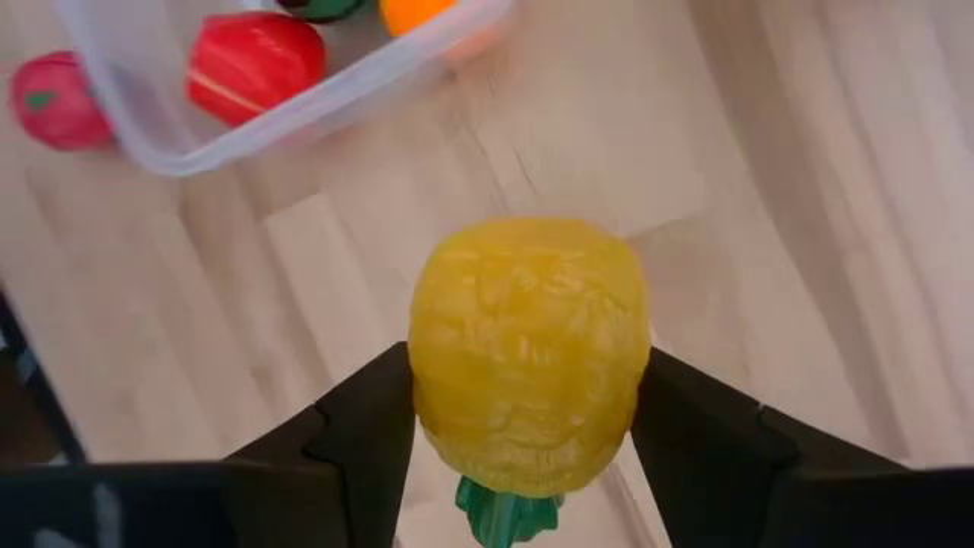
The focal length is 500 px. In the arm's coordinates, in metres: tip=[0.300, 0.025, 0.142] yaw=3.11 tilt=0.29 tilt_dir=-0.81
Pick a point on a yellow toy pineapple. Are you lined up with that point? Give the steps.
Yellow toy pineapple: pixel (528, 358)
Where the gripper would land: (529, 362)
Offset right in the picture ≈ 0.003 m
Offset up in the picture ≈ 0.009 m
Picture right, in the arm's axes = (cos(yaw), sin(yaw)) = (cos(3.11), sin(3.11)) = (-1.000, 0.032)
Picture up, in the arm's axes = (-sin(yaw), cos(yaw)) = (-0.032, -1.000)
Move = offset right × picture right + offset up × picture up = 0.003 × (-1.000, 0.032) + 0.009 × (-0.032, -1.000) = (-0.003, -0.009) m
Goal = tip + move = (0.300, 0.025) + (-0.003, -0.009) = (0.297, 0.016) m
Distance to move = √((-0.003)² + (-0.009)²) = 0.009 m
Lined up (within 0.02 m)? 0.009 < 0.02, so yes
